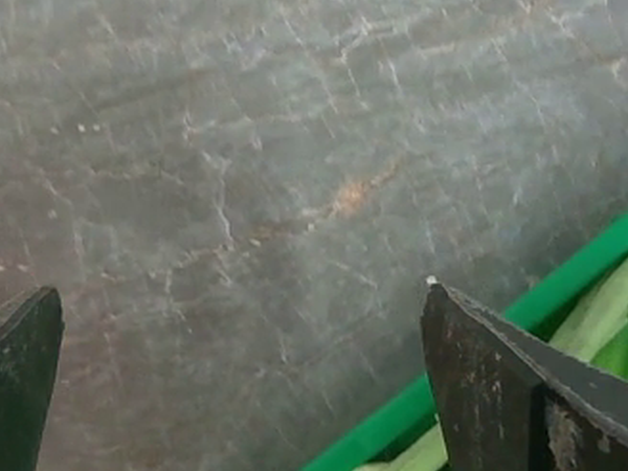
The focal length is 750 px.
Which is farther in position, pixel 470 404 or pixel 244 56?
pixel 244 56

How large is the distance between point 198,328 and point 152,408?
41 mm

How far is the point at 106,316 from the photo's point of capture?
0.337 m

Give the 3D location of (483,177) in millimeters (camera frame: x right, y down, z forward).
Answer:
(82, -29, 372)

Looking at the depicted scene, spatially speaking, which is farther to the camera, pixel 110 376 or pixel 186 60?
pixel 186 60

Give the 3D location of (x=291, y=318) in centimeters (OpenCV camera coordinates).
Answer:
(-1.1, 3.8, 34.6)

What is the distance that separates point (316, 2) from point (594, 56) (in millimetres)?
145

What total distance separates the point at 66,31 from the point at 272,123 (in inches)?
4.54

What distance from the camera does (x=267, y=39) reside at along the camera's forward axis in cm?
37.7

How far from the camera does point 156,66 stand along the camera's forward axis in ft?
1.206

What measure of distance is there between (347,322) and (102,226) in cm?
12.3

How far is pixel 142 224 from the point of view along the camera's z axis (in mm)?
349

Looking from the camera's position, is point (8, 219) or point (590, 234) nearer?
point (8, 219)

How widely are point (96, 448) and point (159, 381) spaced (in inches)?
1.56

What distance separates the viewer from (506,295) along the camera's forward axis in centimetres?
36.0

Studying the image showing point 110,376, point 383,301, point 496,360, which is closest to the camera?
point 496,360

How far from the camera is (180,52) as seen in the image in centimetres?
37.1

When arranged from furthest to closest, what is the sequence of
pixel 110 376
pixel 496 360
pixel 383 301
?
pixel 383 301 → pixel 110 376 → pixel 496 360

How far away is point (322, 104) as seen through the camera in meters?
0.372

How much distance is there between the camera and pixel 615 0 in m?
0.403

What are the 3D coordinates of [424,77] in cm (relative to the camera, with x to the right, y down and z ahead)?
(5.5, -8.0, 38.2)

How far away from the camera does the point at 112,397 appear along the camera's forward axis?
0.330 metres

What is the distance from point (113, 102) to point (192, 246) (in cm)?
8.3
